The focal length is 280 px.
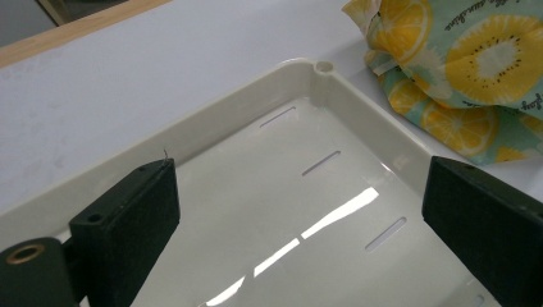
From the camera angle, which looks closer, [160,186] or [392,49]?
[160,186]

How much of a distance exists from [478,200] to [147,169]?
0.306ft

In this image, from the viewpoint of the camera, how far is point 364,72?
0.25m

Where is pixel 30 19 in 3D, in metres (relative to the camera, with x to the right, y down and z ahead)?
(-0.907, -0.503, 1.038)

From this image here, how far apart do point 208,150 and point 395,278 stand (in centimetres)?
15.3

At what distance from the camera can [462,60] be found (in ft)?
0.52

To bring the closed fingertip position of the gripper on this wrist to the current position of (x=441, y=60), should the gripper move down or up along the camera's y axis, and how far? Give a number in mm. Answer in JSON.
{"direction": "up", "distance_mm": 63}

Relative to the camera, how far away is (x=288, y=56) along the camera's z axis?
0.886ft

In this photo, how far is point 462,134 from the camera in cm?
19.6

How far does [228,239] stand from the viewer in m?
0.18

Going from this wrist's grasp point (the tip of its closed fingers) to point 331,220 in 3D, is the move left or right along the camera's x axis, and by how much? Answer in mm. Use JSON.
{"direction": "right", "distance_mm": 29}

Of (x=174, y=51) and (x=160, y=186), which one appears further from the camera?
(x=174, y=51)

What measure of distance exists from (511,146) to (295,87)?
0.503ft

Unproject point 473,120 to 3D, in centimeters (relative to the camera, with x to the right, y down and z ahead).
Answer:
(14.1, -2.3, 19.3)

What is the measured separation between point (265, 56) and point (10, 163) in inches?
9.33

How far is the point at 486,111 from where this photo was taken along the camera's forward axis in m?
0.19

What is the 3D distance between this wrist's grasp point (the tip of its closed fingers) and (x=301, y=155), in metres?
0.10

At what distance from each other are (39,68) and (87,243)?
324 millimetres

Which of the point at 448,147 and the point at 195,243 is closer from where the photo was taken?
the point at 195,243

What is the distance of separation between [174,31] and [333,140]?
21.8cm

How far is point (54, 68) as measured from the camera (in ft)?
0.94

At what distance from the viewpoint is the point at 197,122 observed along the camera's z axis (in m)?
0.20

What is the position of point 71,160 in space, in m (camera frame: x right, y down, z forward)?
(-0.163, 0.006, 0.224)

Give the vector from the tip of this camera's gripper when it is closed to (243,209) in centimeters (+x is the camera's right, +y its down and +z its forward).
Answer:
(-2.8, 3.0, 7.6)

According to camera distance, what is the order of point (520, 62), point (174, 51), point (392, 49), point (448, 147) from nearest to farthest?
point (520, 62), point (392, 49), point (448, 147), point (174, 51)

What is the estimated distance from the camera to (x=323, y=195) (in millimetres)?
190

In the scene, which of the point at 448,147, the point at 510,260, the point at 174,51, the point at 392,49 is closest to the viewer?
the point at 510,260
